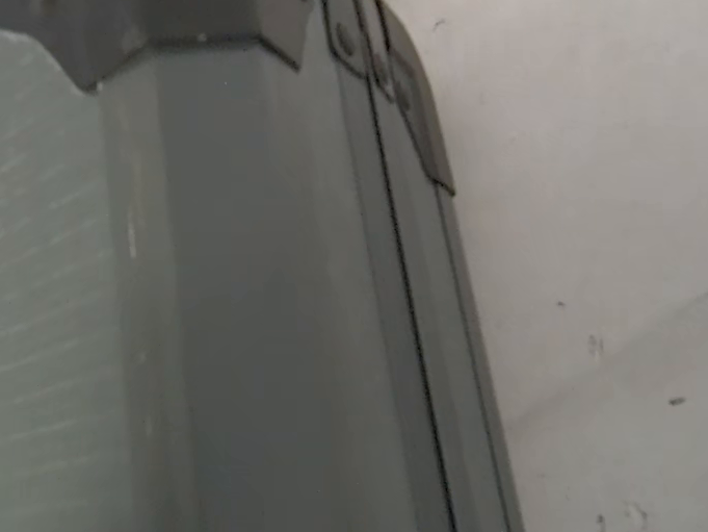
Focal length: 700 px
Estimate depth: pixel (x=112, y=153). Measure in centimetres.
Somewhere near 9 cm.
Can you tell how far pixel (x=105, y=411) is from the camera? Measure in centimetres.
8 cm.
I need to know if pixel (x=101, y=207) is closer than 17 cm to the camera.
Yes
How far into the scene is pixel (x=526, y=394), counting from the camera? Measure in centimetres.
Maybe 16 cm.
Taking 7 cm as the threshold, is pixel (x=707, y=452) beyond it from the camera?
Yes
